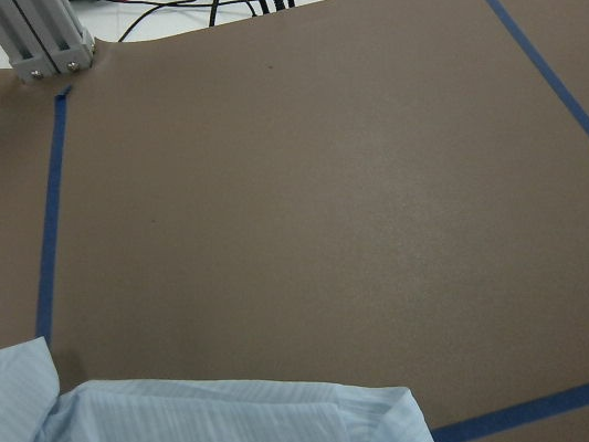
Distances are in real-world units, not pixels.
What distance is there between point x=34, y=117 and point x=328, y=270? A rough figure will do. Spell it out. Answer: thirty centimetres
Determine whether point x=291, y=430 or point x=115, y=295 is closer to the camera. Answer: point x=291, y=430
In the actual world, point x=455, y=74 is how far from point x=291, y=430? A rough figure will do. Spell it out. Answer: thirty centimetres
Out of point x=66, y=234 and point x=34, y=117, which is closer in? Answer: point x=66, y=234
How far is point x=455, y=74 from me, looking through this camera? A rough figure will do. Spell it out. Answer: forty-one centimetres
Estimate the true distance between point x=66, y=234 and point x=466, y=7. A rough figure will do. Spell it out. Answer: thirty-nine centimetres
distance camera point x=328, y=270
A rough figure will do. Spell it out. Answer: thirty-three centimetres
